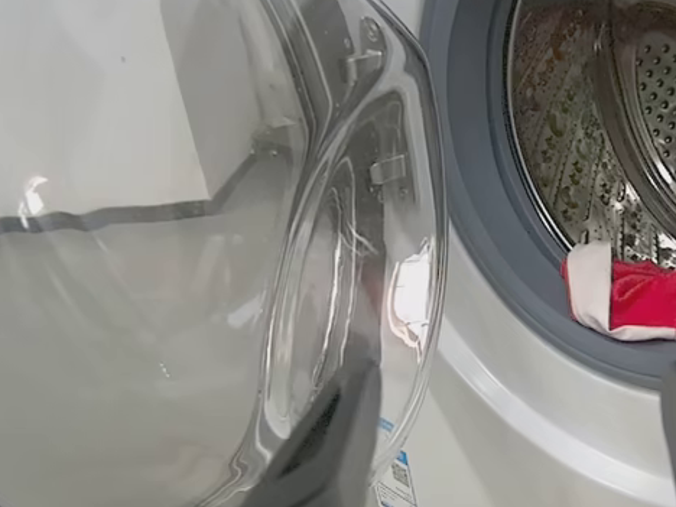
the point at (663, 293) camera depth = 481 millimetres
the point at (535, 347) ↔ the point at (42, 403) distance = 358 millimetres
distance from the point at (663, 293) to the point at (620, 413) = 94 millimetres
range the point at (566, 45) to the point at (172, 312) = 610 millimetres
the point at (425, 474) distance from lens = 675 millimetres
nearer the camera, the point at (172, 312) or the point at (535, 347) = the point at (172, 312)
